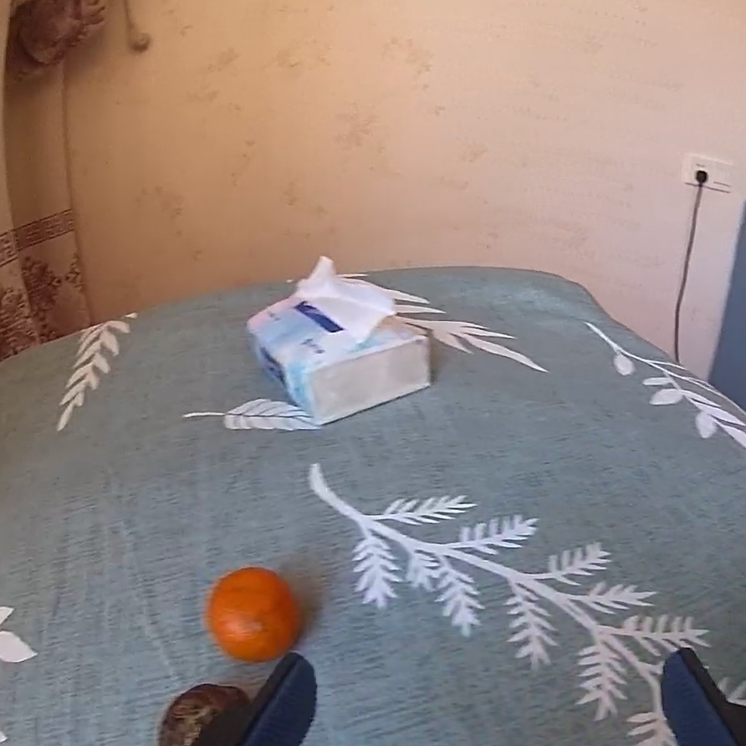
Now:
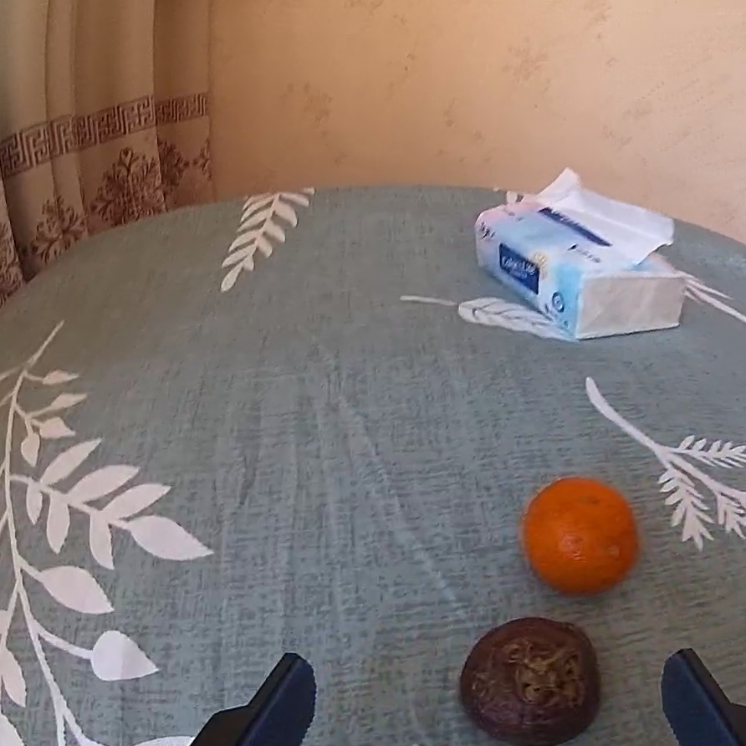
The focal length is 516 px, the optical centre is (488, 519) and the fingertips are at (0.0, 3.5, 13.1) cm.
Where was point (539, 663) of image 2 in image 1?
[192, 718]
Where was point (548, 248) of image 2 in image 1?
[287, 347]
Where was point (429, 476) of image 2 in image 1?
[171, 578]
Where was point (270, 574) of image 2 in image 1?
[67, 666]
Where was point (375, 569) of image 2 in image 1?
[127, 656]
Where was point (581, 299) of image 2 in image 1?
[311, 391]
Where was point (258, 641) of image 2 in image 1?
[59, 713]
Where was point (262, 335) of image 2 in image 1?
[77, 471]
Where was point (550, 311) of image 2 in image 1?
[300, 403]
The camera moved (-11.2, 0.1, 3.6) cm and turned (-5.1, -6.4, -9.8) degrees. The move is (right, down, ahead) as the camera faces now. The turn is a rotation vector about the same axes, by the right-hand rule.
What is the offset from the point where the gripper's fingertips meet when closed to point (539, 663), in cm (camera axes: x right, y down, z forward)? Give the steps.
Same point in image 1: (192, 718)
Lens distortion: too large to triangulate
Estimated depth: about 13.4 cm
Right of the camera: about 1.4 cm
Down from the camera: about 3.9 cm
Offset = (right, down, depth) - fingertips = (1.4, 3.9, 13.4) - (0.0, 3.5, 13.1) = (1.4, 0.4, 0.3) cm
Between the fingers? yes
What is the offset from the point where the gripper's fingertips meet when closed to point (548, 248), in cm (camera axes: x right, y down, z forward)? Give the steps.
Same point in image 1: (287, 347)
Lens distortion: too large to triangulate
Estimated depth: about 27.8 cm
Right of the camera: about 3.6 cm
Down from the camera: about -16.2 cm
Offset = (right, down, depth) - fingertips = (3.6, -16.2, 27.8) - (0.0, 3.5, 13.1) = (3.6, -19.7, 14.7) cm
Between the fingers? no
